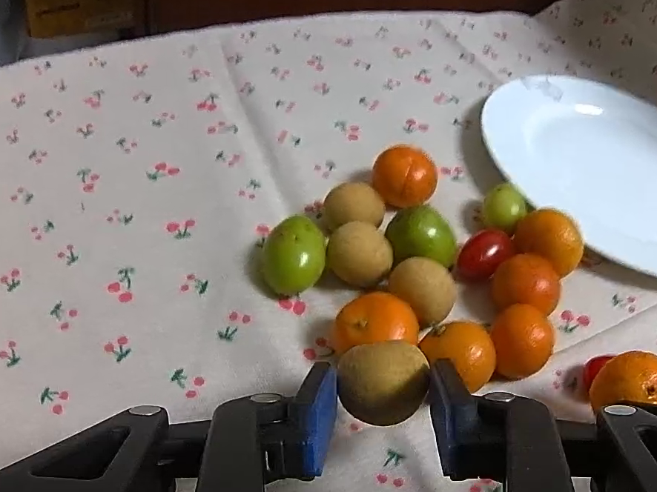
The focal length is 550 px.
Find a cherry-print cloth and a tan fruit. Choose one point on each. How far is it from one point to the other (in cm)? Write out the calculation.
Cherry-print cloth: pixel (79, 215), depth ≈ 24.5 cm
Tan fruit: pixel (380, 379), depth ≈ 14.1 cm
Gap across the image ≈ 15.9 cm
Depth gap = 24.5 - 14.1 = 10.4 cm
Straight-line distance = √(gap across the image² + depth gap²) = √(15.9² + 10.4²) = 19.0 cm
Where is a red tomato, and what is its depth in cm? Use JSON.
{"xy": [487, 248], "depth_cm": 25.5}
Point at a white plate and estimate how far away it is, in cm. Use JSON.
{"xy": [655, 201], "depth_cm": 32.8}
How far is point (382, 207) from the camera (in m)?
0.261
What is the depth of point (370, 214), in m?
0.256
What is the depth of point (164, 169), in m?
0.278
